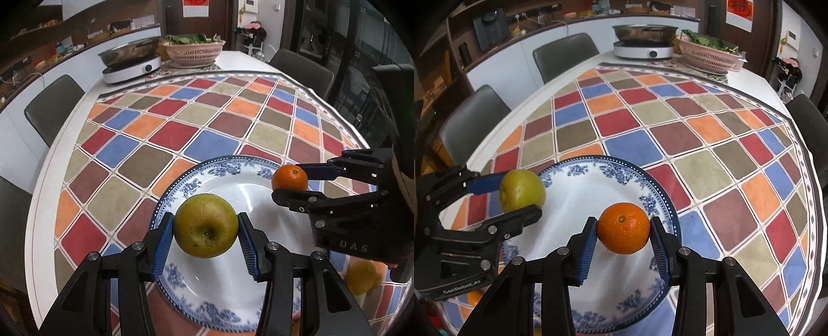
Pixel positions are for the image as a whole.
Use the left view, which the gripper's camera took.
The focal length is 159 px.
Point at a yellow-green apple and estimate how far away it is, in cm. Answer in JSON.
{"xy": [206, 225], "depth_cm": 9.4}
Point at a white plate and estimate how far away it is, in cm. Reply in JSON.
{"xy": [258, 196], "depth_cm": 19.1}
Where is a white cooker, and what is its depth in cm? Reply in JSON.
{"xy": [132, 69], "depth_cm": 41.3}
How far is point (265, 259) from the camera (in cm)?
6.7
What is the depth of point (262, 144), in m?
0.251
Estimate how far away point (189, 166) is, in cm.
22.4
